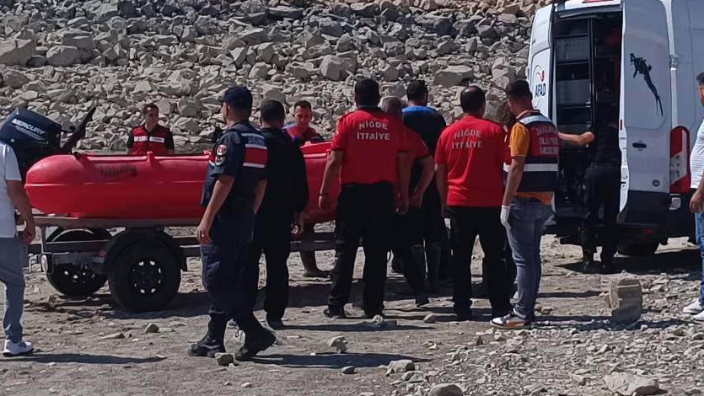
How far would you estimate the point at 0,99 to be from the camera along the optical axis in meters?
26.6

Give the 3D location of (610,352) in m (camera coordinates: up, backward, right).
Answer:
(-1.00, -7.94, 1.68)

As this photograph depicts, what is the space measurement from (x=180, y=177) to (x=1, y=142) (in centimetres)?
248

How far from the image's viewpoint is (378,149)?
9.51m

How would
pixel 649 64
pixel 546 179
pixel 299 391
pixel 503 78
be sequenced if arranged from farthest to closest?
1. pixel 503 78
2. pixel 649 64
3. pixel 546 179
4. pixel 299 391

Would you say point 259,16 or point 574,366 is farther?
point 259,16

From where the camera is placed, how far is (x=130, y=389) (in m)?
7.43

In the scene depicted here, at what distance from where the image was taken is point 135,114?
25765 millimetres

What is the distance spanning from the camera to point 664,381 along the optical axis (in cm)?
702

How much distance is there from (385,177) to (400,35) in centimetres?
2282

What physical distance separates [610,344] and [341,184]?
2.55m

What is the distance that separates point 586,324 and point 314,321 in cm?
216

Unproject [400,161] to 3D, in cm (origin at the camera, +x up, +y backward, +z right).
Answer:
(29, -970, 39)

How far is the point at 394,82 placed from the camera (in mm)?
28543

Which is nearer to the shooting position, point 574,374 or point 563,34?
point 574,374

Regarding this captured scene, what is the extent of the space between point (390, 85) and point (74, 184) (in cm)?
1758

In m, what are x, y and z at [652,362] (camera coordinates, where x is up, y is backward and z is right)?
(-1.02, -7.59, 1.87)

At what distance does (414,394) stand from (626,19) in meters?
5.57

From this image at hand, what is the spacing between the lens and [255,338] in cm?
819

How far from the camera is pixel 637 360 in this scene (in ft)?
25.2

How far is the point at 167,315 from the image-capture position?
10.3 m

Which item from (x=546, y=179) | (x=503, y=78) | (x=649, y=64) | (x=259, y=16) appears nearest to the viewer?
(x=546, y=179)

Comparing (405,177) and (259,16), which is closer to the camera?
(405,177)
